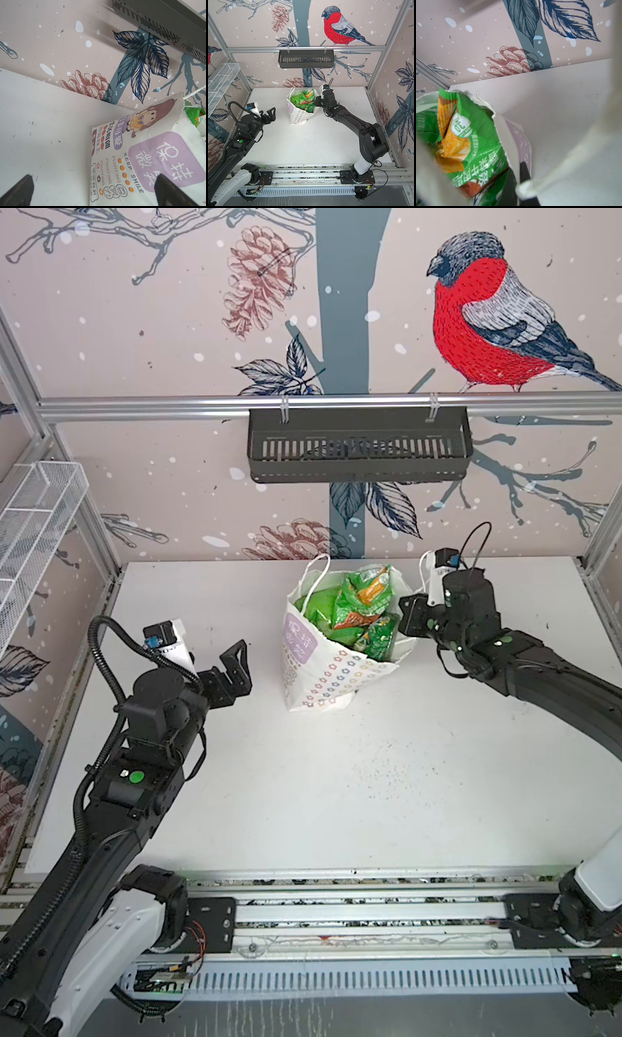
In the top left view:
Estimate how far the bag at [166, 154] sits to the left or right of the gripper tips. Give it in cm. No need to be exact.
9 centimetres right, more or less.
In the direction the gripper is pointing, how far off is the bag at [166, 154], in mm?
55 millimetres in the pointing direction.
